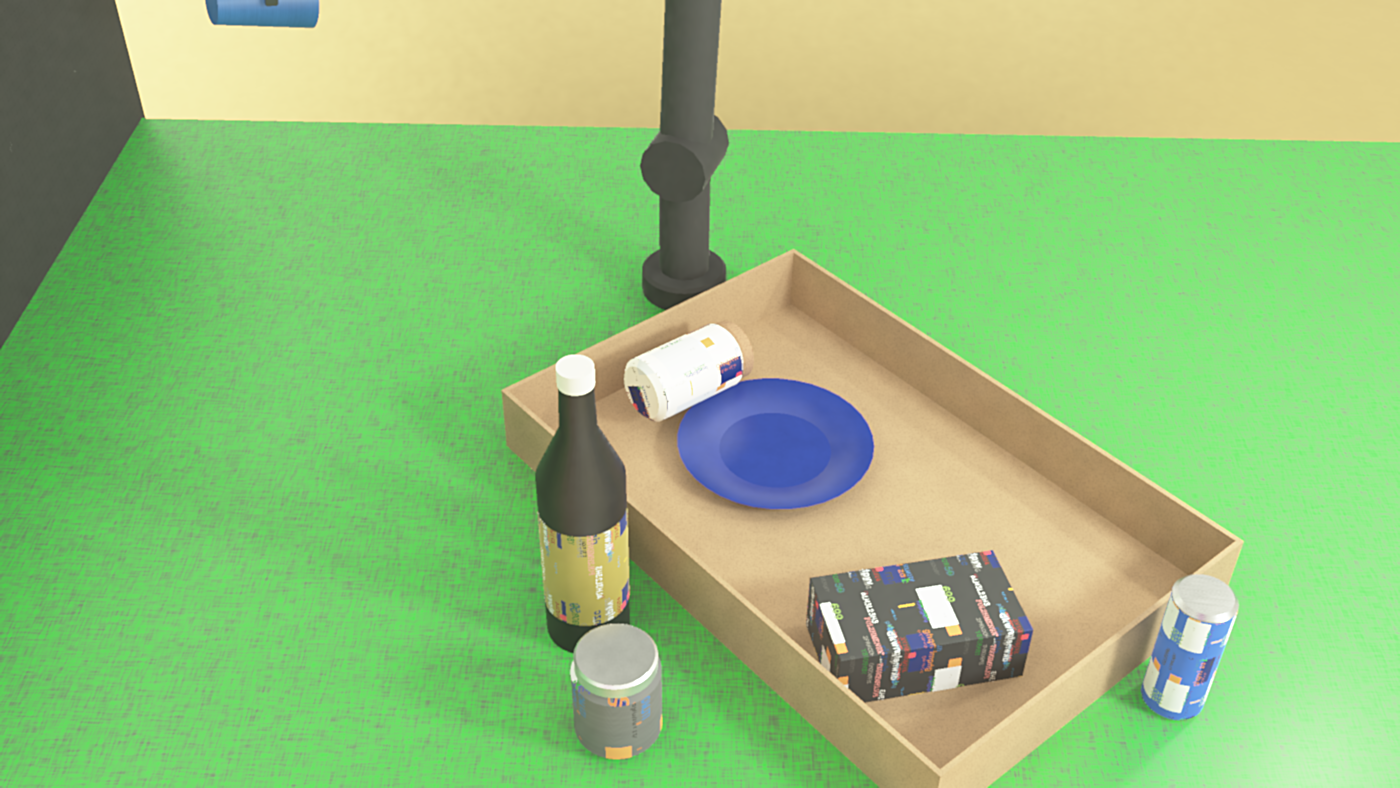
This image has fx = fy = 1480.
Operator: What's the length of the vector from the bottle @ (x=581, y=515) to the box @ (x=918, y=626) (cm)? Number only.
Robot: 31
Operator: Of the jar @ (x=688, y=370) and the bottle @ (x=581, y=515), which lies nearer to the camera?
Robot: bottle
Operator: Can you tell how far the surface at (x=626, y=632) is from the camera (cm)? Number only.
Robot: 122
